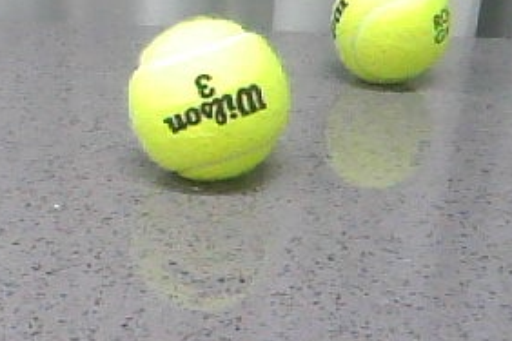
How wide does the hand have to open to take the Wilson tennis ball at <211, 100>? 65 millimetres
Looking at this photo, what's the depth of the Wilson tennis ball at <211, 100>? 346 millimetres
